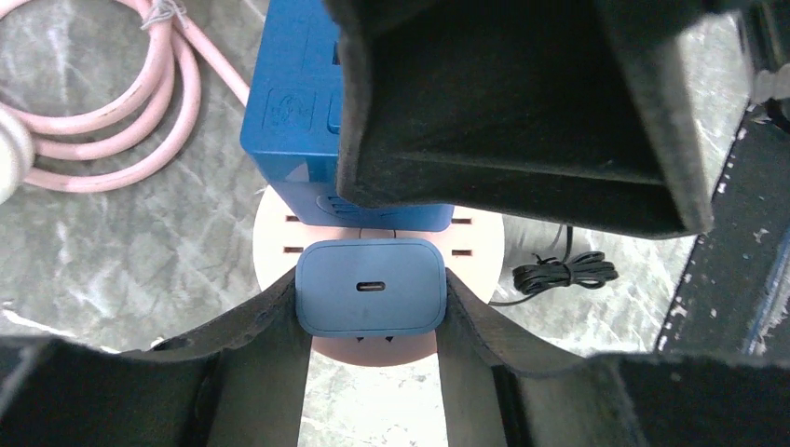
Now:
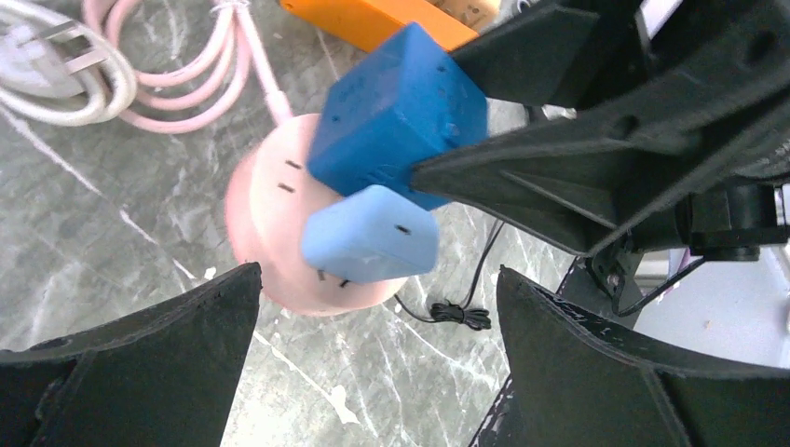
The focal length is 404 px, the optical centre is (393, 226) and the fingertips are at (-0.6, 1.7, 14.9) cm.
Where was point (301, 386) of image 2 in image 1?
[339, 443]
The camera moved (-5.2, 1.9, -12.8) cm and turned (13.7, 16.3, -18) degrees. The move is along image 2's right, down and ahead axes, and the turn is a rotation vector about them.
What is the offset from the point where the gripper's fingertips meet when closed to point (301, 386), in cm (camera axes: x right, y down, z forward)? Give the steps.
In image 1: (339, 443)
Lens distortion: small
Without the rotation = (339, 443) rotated by (-13.7, -16.3, 18) degrees = (84, 568)
Shift in x = 84 - 301 = -217 px
Pixels from centre = 84 - 393 = -309 px
Depth = (focal length × move right - pixels from centre × move ahead) / shift = (404 × (-5.2) - (-309) × (-12.8)) / (-217) = (-2100.8 - 3955.2) / (-217) = -6056 / (-217) = 27.9 cm
Right of the camera = (x - centre x) × depth / focal length = (301 - 393) × 27.9 / 404 = -6.4 cm
Down from the camera = (y - centre y) × depth / focal length = (386 - 226) × 27.9 / 404 = 11.0 cm
From the fingertips = (right, down, depth) - fingertips = (-6.4, 11.0, 27.9) - (-0.6, 1.7, 14.9) = (-5.8, 9.3, 13.0) cm
Between the fingers? no
